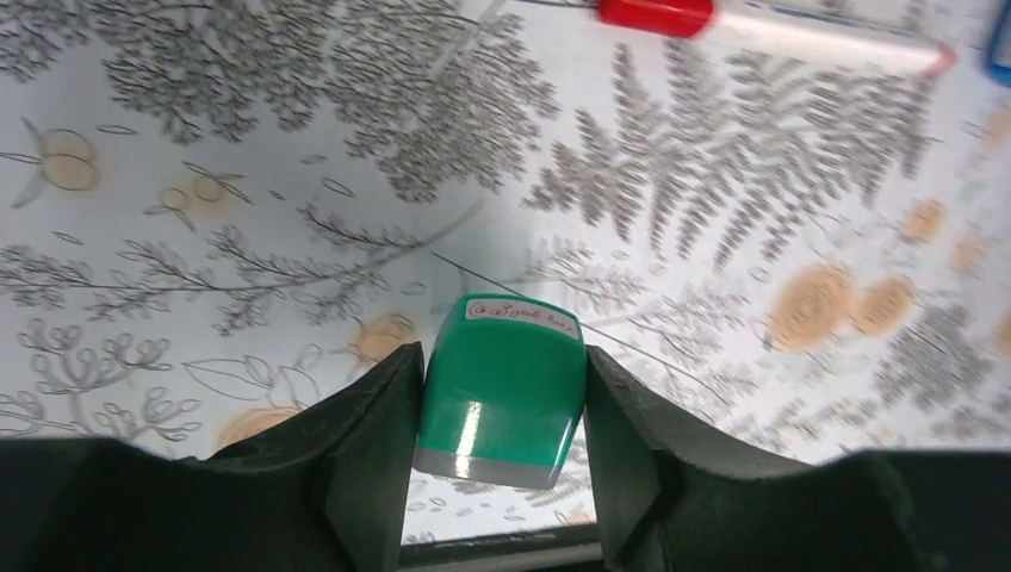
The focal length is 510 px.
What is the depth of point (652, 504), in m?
0.071
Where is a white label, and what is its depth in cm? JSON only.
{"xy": [485, 309], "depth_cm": 12.5}
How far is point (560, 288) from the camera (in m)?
0.178
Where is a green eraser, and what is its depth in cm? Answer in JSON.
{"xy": [503, 402], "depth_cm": 12.3}
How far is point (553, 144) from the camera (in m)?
0.155
